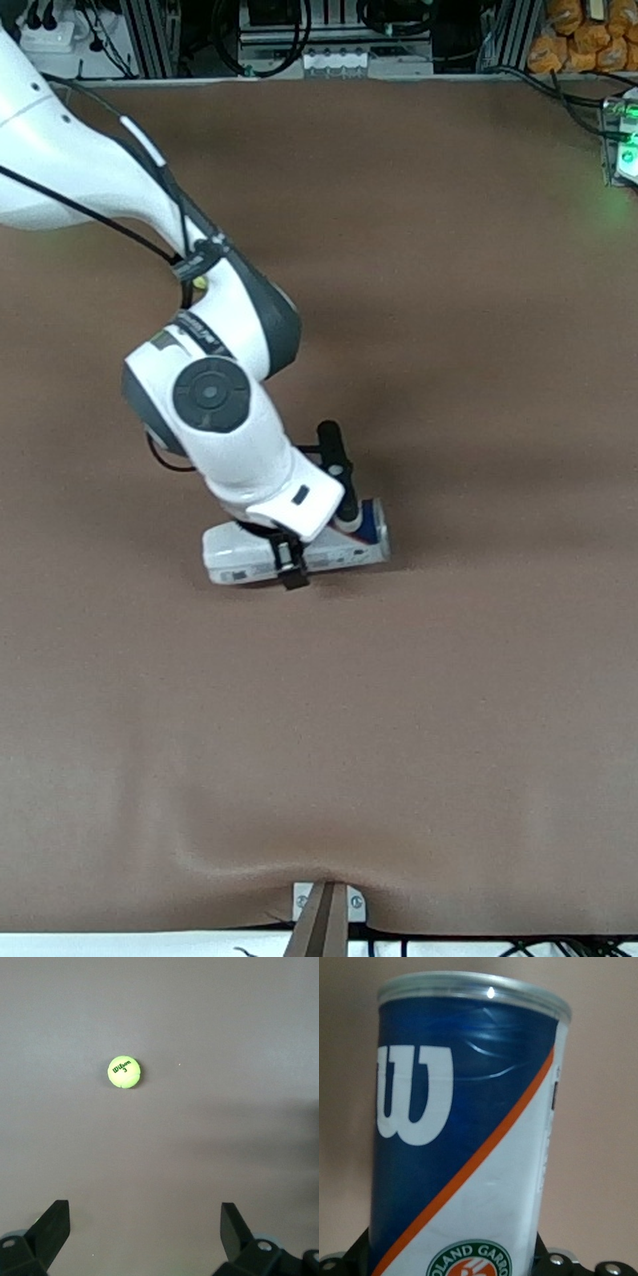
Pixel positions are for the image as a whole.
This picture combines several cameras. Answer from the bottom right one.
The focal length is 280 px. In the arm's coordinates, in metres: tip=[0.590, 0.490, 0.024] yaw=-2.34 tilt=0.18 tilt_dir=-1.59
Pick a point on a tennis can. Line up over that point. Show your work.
Tennis can: pixel (469, 1138)
Going straight down, the gripper lands at: (452, 1233)
Gap right in the picture ≈ 0.000 m
Gap up in the picture ≈ 0.057 m
Picture right, in the arm's axes = (cos(yaw), sin(yaw)) = (cos(-2.34), sin(-2.34)) = (-0.696, -0.718)
Picture up, in the arm's axes = (-sin(yaw), cos(yaw)) = (0.718, -0.696)
Move = gap right · picture right + gap up · picture up = 0.000 · (-0.696, -0.718) + 0.057 · (0.718, -0.696) = (0.041, -0.040) m
Target = tip + move = (0.590, 0.490) + (0.041, -0.040) = (0.631, 0.450) m
Length of the move = √(0.041² + (-0.040)²) = 0.057 m
Lined up before moving (within 0.02 m)? 0.057 ≥ 0.02, so no
